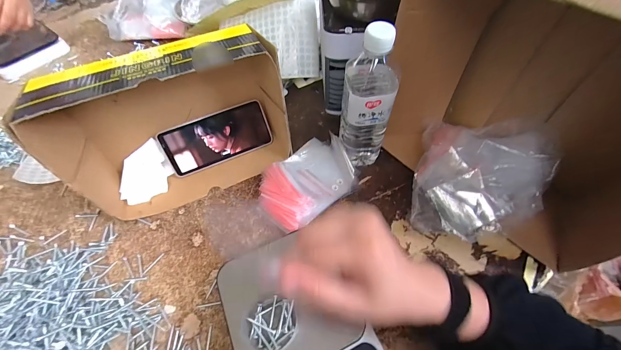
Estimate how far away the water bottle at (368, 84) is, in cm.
36.5
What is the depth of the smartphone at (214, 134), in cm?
43.9
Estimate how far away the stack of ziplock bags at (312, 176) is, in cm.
41.6
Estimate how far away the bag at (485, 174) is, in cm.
38.8
